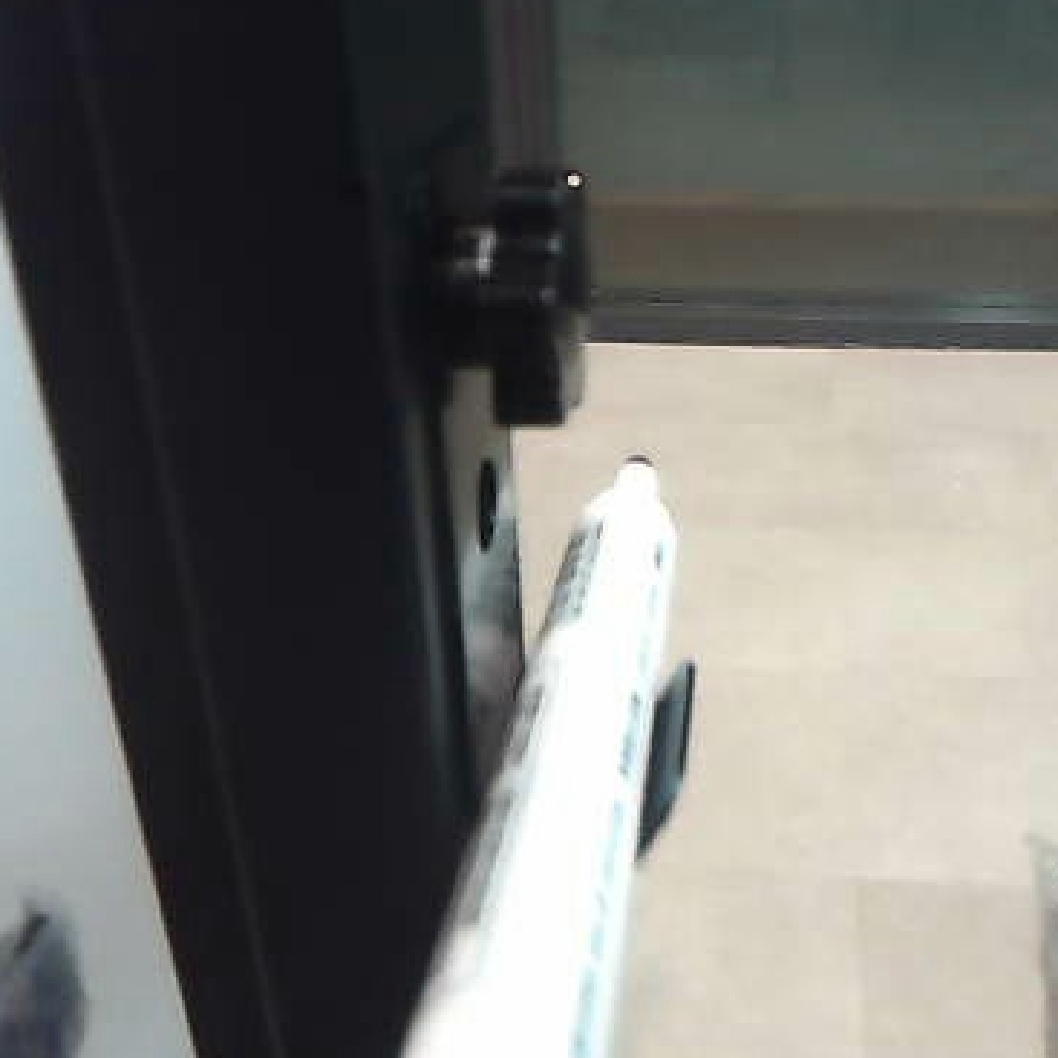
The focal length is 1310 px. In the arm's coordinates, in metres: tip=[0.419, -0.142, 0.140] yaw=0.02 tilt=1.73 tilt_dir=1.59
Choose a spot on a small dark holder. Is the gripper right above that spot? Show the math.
Small dark holder: at (661, 748)
Spot straight below the gripper: (558, 1018)
Gap right in the picture ≈ 0.007 m
Gap up in the picture ≈ 0.039 m
Picture right, in the arm's axes = (cos(yaw), sin(yaw)) = (cos(0.02), sin(0.02)) = (1.000, 0.020)
Picture up, in the arm's axes = (-sin(yaw), cos(yaw)) = (-0.020, 1.000)
Move = gap right × picture right + gap up × picture up = 0.007 × (1.000, 0.020) + 0.039 × (-0.020, 1.000) = (0.006, 0.039) m
Goal = tip + move = (0.419, -0.142) + (0.006, 0.039) = (0.425, -0.103) m
Length of the move = √(0.006² + 0.039²) = 0.039 m
Lined up (within 0.02 m)? 0.039 ≥ 0.02, so no
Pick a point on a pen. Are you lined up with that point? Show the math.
Pen: at (560, 814)
Spot straight below the gripper: (558, 1018)
Gap right in the picture ≈ -0.002 m
Gap up in the picture ≈ 0.022 m
Picture right, in the arm's axes = (cos(yaw), sin(yaw)) = (cos(0.02), sin(0.02)) = (1.000, 0.020)
Picture up, in the arm's axes = (-sin(yaw), cos(yaw)) = (-0.020, 1.000)
Move = gap right × picture right + gap up × picture up = -0.002 × (1.000, 0.020) + 0.022 × (-0.020, 1.000) = (-0.002, 0.022) m
Goal = tip + move = (0.419, -0.142) + (-0.002, 0.022) = (0.417, -0.120) m
Length of the move = √((-0.002)² + 0.022²) = 0.022 m
Lined up (within 0.02 m)? 0.022 ≥ 0.02, so no
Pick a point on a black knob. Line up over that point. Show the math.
Black knob: at (511, 283)
Spot straight below the gripper: (558, 1018)
Gap right in the picture ≈ -0.004 m
Gap up in the picture ≈ 0.029 m
Picture right, in the arm's axes = (cos(yaw), sin(yaw)) = (cos(0.02), sin(0.02)) = (1.000, 0.020)
Picture up, in the arm's axes = (-sin(yaw), cos(yaw)) = (-0.020, 1.000)
Move = gap right × picture right + gap up × picture up = -0.004 × (1.000, 0.020) + 0.029 × (-0.020, 1.000) = (-0.005, 0.029) m
Goal = tip + move = (0.419, -0.142) + (-0.005, 0.029) = (0.414, -0.113) m
Length of the move = √((-0.005)² + 0.029²) = 0.029 m
Lined up before the move (within 0.02 m)? 0.029 ≥ 0.02, so no
